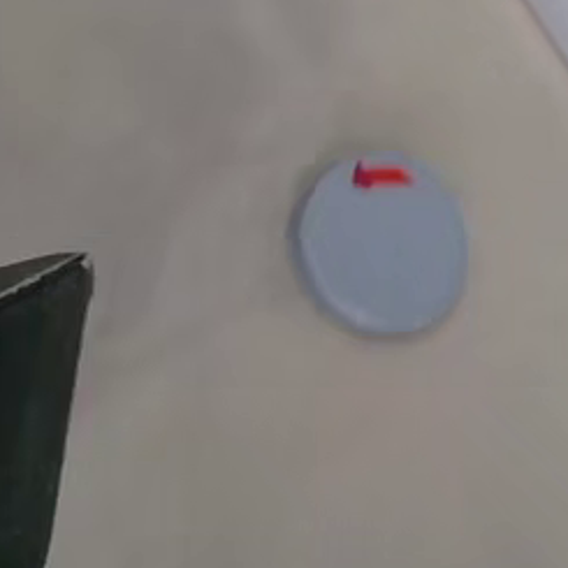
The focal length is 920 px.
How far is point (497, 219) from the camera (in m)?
0.254
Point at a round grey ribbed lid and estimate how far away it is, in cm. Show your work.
Pixel: (379, 226)
Edges: (367, 155), (392, 334)
Span in the image = sqrt((392 - 367)**2 + (334 - 155)**2) = 181 px
Physical span ~ 4.7 cm
Distance from the camera = focal length * physical span / span in the image = 920 * 4.7 / 181 = 23.9 cm
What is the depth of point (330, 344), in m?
0.220
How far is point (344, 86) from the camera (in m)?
0.250
